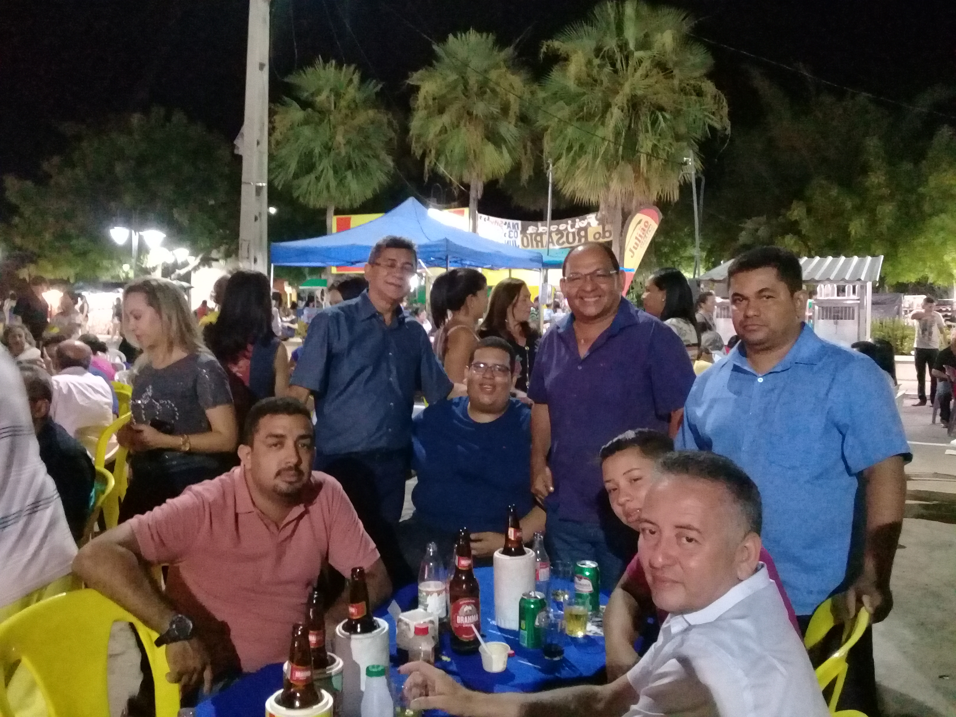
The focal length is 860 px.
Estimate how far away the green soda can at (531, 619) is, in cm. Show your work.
Endpoints: (533, 590), (533, 648)
Real size ~ 14.2 cm
Size in the image = 648 - 590 = 58 px
Depth = focal length * real size / size in the image = 860 * 14.2 / 58 = 210.6 cm
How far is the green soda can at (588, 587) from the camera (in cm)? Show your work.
Endpoints: (589, 560), (589, 613)
Real size ~ 14.0 cm
Size in the image = 613 - 560 = 53 px
Depth = focal length * real size / size in the image = 860 * 14.0 / 53 = 227.2 cm
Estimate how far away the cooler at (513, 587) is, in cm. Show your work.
Endpoints: (515, 556), (515, 630)
Real size ~ 19.3 cm
Size in the image = 630 - 556 = 74 px
Depth = focal length * real size / size in the image = 860 * 19.3 / 74 = 224.3 cm
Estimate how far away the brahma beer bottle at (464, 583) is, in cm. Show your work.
Endpoints: (464, 528), (464, 653)
Real size ~ 30.2 cm
Size in the image = 653 - 528 = 125 px
Depth = focal length * real size / size in the image = 860 * 30.2 / 125 = 207.8 cm
